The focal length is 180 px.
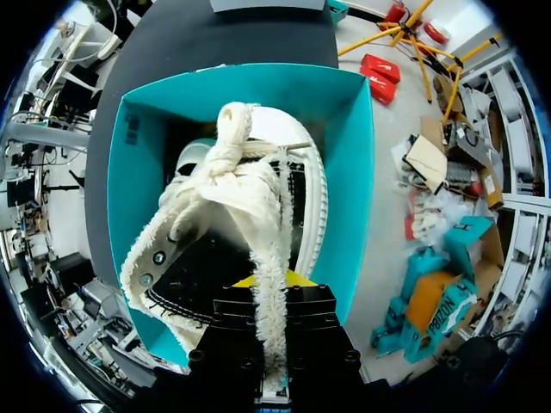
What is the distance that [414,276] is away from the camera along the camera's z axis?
2.895ft

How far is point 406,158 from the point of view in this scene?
881 millimetres

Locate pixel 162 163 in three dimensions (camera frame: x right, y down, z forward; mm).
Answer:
(-187, -66, 253)

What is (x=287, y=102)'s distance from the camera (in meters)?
0.208

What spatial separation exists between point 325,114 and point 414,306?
1.234 m

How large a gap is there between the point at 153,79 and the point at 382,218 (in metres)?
1.292

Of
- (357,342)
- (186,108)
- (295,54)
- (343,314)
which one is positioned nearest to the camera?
(343,314)

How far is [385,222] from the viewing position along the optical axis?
102.8cm

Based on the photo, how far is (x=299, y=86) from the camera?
166mm

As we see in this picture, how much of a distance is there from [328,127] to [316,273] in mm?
208

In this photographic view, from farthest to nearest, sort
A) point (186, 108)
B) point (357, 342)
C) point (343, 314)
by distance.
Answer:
point (357, 342) → point (186, 108) → point (343, 314)

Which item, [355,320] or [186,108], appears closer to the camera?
[186,108]

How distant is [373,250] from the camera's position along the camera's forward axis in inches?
41.20

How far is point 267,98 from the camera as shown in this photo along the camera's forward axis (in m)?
0.198

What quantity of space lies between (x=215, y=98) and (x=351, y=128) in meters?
0.168

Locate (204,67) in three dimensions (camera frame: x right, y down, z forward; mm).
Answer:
(-150, -286, 280)

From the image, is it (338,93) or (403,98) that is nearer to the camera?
(338,93)

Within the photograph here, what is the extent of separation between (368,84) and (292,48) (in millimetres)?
253

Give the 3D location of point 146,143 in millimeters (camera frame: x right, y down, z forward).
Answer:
(-190, -89, 208)

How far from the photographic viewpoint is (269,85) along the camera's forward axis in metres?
0.168

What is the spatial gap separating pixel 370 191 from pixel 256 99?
171 mm

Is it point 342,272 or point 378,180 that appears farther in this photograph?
point 378,180

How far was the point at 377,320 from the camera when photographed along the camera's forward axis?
1074mm
